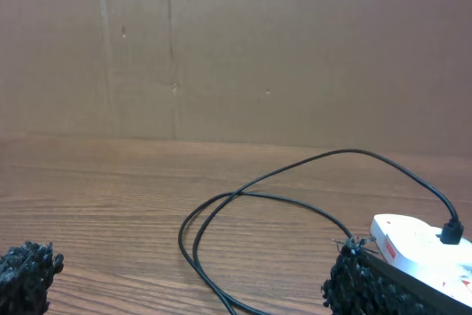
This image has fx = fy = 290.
tool tip to the white adapter seen at 441,264, in tool frame Right 21.7cm; down 12.6cm; forward 12.1cm
